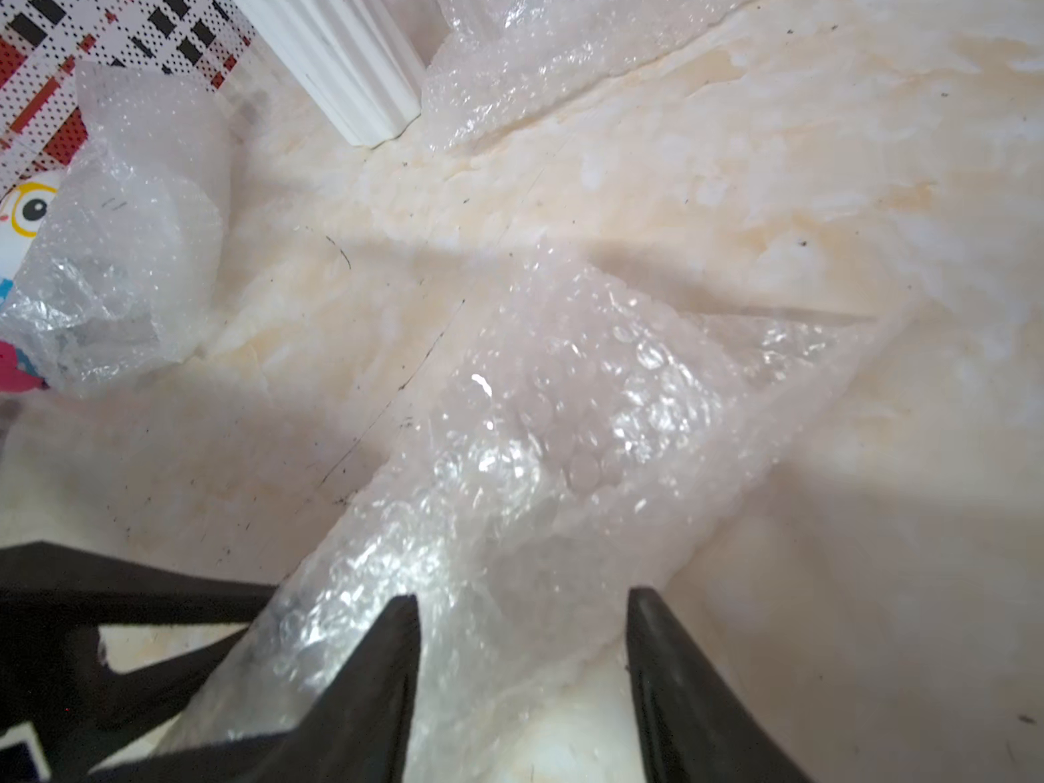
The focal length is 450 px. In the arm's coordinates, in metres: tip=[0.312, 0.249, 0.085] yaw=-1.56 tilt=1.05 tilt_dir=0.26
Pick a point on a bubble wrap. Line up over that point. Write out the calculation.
Bubble wrap: pixel (101, 313)
Going straight down, the gripper lands at: (604, 643)
Offset right in the image ≈ -0.291 m
Offset up in the image ≈ 0.168 m
Image right, in the arm's axes = (cos(yaw), sin(yaw)) = (cos(-1.56), sin(-1.56)) = (0.011, -1.000)
Image up, in the arm's axes = (-sin(yaw), cos(yaw)) = (1.000, 0.011)
Move = offset right * image right + offset up * image up = -0.291 * (0.011, -1.000) + 0.168 * (1.000, 0.011) = (0.165, 0.293) m
New position = tip + move = (0.312, 0.249) + (0.165, 0.293) = (0.477, 0.542) m
Length of the move = sqrt(0.165^2 + 0.293^2) = 0.336 m
Lined up before the move (within 0.02 m)? 0.336 >= 0.02, so no
